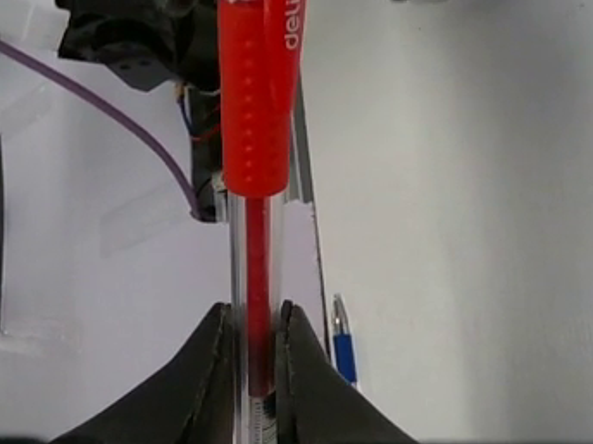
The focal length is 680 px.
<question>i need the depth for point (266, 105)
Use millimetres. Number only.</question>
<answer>97</answer>
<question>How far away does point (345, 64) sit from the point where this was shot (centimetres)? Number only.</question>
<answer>43.9</answer>
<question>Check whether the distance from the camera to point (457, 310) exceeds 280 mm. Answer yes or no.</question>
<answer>Yes</answer>
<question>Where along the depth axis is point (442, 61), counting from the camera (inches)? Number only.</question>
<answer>15.2</answer>
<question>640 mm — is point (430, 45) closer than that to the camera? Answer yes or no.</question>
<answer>Yes</answer>
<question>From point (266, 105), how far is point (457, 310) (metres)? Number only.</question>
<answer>0.286</answer>
